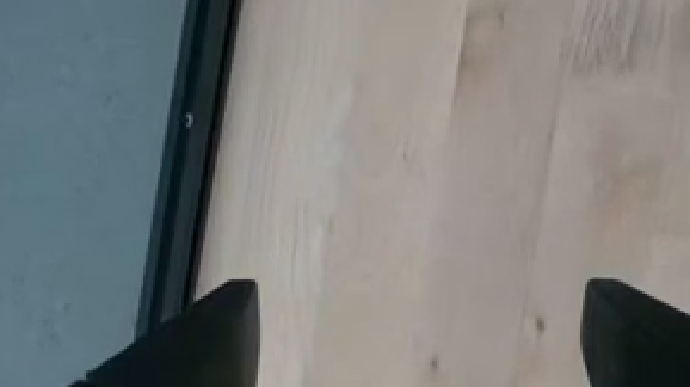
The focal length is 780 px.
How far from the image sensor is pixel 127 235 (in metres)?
1.327

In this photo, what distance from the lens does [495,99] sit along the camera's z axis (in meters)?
0.347

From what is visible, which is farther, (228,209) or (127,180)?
(127,180)

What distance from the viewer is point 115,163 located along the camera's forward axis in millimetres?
1337

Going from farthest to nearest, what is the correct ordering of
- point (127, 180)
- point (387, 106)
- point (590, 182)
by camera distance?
point (127, 180) → point (387, 106) → point (590, 182)

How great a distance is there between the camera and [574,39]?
33.7 cm

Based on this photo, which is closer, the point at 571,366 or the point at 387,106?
the point at 571,366

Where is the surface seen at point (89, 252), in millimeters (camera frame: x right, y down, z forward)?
(-444, 101, 1352)

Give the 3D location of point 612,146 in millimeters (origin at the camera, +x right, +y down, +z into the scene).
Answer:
(115, -20, 331)

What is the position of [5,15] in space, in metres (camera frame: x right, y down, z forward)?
(-0.618, -0.325, 1.411)

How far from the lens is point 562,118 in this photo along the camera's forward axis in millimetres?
338

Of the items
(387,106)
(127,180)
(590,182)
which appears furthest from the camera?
(127,180)

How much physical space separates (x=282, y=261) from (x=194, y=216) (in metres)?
0.049

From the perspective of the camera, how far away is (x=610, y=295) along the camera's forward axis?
0.099 meters

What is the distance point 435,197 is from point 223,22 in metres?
0.134

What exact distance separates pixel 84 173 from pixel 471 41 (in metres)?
1.130

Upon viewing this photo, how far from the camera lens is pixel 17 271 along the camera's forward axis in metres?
1.399

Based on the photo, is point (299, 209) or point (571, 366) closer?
point (571, 366)

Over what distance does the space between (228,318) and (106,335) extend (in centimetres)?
133.2

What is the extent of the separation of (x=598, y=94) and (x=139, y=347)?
28.9 centimetres

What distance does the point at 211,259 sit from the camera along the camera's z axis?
385 mm

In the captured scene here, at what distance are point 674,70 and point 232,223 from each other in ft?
0.703

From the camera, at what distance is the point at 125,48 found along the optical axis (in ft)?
4.370
